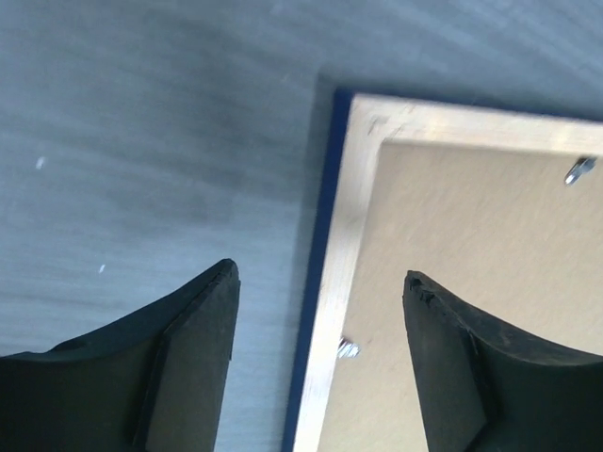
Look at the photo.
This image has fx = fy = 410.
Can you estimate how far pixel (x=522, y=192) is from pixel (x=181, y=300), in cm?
17.3 centimeters
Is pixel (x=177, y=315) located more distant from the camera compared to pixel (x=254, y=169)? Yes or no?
No
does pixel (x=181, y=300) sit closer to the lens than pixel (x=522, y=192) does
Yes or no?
Yes
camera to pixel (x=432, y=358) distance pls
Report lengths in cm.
10.4 centimeters
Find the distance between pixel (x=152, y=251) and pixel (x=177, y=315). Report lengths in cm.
7.9 centimeters
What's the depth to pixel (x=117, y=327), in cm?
9.0 centimeters
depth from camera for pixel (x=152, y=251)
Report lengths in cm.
16.8 centimeters
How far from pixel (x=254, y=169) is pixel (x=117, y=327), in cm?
8.7 centimeters
